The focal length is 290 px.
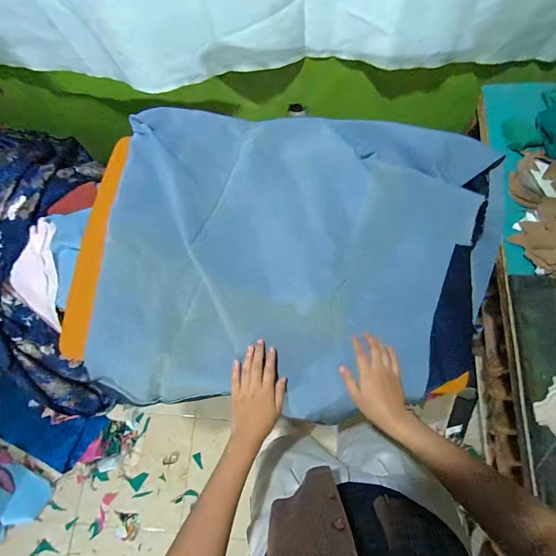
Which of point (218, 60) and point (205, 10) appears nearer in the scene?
point (205, 10)

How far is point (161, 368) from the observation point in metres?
0.54

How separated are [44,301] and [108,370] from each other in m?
0.39

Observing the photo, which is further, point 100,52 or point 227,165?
point 100,52

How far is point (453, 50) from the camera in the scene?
2.243 ft

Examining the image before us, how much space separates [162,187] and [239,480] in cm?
50.6

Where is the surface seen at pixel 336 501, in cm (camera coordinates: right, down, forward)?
(6.4, 23.9, 31.1)

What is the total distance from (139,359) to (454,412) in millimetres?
1142

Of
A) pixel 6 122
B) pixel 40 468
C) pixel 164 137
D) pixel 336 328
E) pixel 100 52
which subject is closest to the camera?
pixel 336 328

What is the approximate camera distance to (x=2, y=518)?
112.8 centimetres

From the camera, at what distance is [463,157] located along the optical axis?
53.8cm

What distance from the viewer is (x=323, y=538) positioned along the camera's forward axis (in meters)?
0.27

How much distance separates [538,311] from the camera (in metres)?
0.59

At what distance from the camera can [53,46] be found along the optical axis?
0.77 metres

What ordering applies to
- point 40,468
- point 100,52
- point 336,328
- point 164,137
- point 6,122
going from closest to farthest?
point 336,328 → point 164,137 → point 100,52 → point 6,122 → point 40,468

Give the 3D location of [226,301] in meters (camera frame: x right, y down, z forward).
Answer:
(-0.087, 0.041, 0.521)

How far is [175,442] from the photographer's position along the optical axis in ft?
3.87

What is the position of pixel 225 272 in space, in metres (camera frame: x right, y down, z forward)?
(-0.093, -0.011, 0.541)

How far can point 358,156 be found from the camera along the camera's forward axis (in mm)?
551

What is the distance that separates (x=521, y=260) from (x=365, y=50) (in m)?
0.63

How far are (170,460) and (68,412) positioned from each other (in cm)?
41.5

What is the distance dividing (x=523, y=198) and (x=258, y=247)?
0.63 metres

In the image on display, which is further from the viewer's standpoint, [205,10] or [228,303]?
[205,10]
